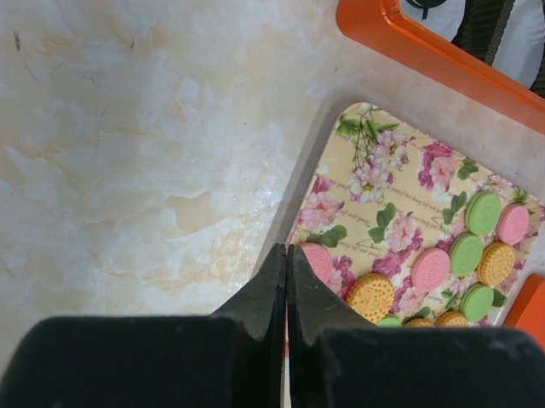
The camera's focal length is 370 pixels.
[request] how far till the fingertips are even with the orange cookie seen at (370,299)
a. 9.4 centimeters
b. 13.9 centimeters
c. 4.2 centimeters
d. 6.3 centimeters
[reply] d. 6.3 centimeters
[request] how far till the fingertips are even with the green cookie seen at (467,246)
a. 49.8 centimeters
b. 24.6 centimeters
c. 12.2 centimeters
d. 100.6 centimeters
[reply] c. 12.2 centimeters
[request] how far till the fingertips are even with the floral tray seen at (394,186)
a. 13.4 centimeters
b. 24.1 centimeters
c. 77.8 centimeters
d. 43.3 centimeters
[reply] a. 13.4 centimeters
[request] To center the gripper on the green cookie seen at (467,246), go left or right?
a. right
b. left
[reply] a. right
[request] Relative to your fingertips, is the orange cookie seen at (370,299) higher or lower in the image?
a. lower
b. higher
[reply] a. lower
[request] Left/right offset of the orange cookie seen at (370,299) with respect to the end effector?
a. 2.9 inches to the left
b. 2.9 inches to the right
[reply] b. 2.9 inches to the right
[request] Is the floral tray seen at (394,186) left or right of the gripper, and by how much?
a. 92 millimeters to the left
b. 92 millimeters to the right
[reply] b. 92 millimeters to the right
